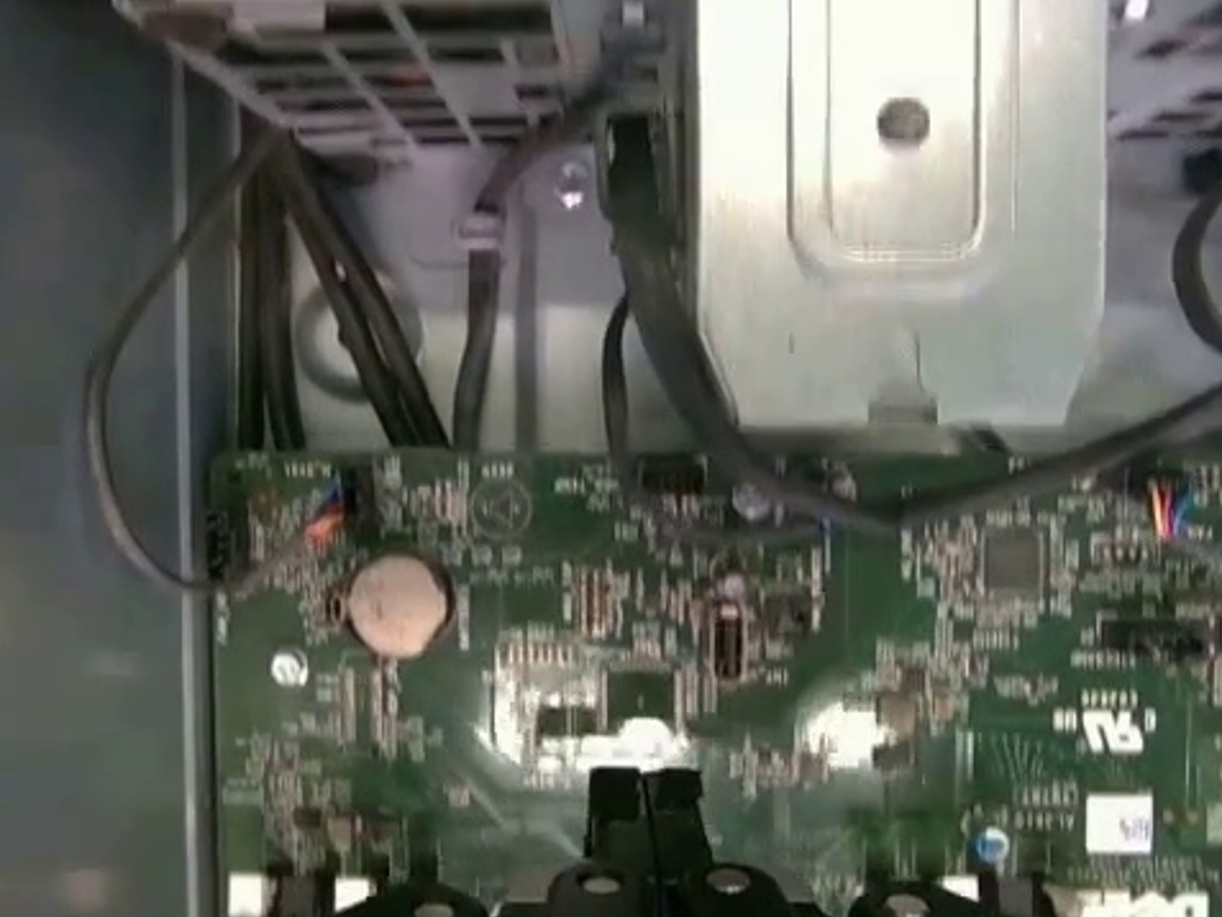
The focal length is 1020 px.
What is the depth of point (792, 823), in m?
0.206
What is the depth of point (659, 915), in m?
0.112
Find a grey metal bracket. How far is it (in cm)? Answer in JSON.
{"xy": [900, 175], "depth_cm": 12.0}
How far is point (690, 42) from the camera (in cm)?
12.4
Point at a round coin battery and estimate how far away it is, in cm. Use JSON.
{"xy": [395, 605], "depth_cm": 20.1}
